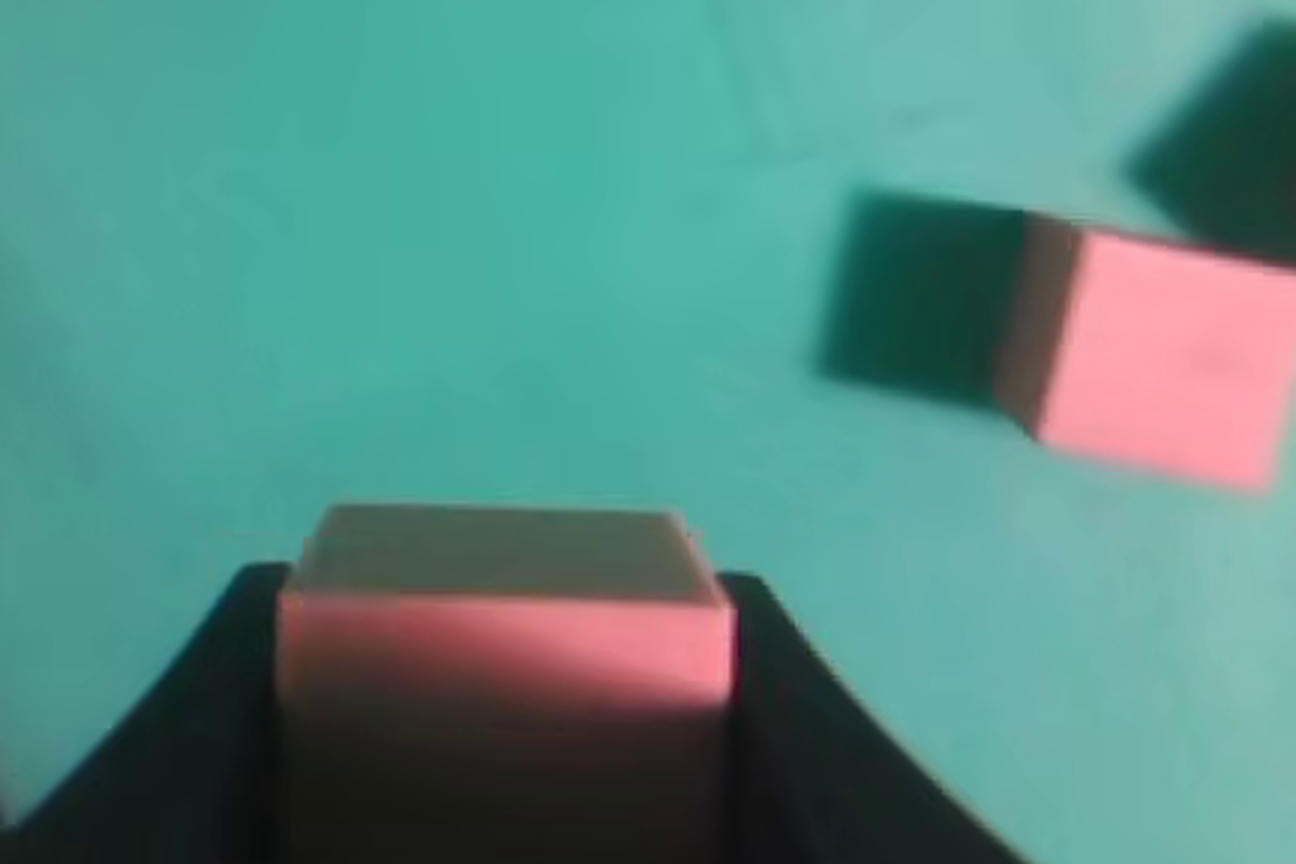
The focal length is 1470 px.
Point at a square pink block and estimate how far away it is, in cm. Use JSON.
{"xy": [1159, 355], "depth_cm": 20.0}
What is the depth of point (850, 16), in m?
0.227
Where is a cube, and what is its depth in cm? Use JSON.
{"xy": [505, 685], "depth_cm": 9.5}
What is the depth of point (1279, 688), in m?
0.231
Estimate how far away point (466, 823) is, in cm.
9.5
